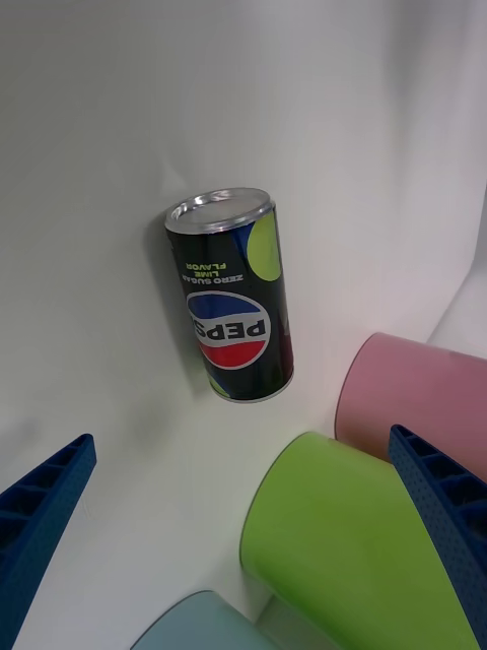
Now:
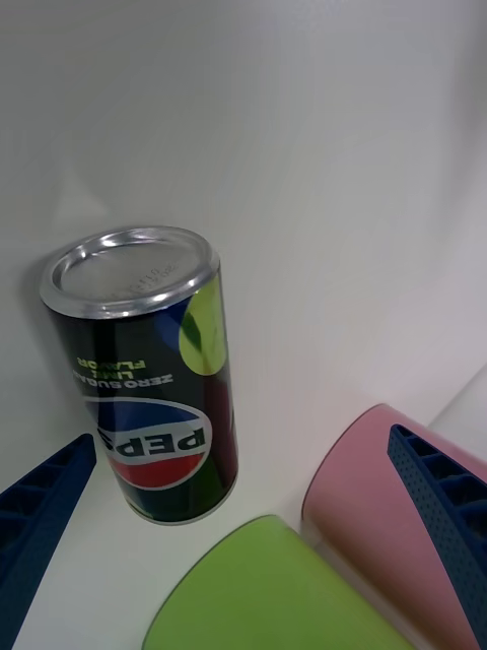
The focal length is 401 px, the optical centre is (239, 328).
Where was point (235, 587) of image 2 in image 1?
[304, 478]
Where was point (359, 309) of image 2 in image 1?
[348, 245]
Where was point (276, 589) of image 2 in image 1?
[335, 471]
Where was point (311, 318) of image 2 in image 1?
[317, 254]
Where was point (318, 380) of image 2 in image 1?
[329, 307]
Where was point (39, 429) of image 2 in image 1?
[166, 342]
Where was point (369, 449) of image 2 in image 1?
[378, 362]
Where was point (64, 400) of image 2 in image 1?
[178, 320]
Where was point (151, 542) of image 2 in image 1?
[237, 447]
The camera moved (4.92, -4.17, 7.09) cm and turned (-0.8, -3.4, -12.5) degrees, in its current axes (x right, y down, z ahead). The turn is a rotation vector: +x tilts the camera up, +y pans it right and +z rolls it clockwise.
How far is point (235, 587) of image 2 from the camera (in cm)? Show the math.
Match in image 1: (304, 478)
Lens distortion: small
Corrected for the turn = (304, 478) rotated by (0.8, 3.4, 12.5) degrees = (294, 486)
Disparity in y = 486 − 587 = -101 px
Pixels from centre = 486 − 328 = 158 px
Depth = (focal length × move down − pixels from centre × move ahead) ÷ disparity = (401 × (-4.17) − 158 × 7.09) ÷ (-101) = (-1672.17 − 1120.22) ÷ (-101) = -2792.39 ÷ (-101) = 27.6 cm
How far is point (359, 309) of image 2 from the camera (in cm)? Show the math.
Match in image 1: (348, 245)
Lens distortion: small
Corrected for the turn = (348, 245) rotated by (0.8, 3.4, 12.5) degrees = (391, 266)
Disparity in y = 266 − 309 = -43 px
Pixels from centre = 266 − 328 = -62 px
Depth = (focal length × move down − pixels from centre × move ahead) ÷ disparity = (401 × (-4.17) − (-62) × 7.09) ÷ (-43) = (-1672.17 − (-439.58)) ÷ (-43) = -1232.59 ÷ (-43) = 28.7 cm
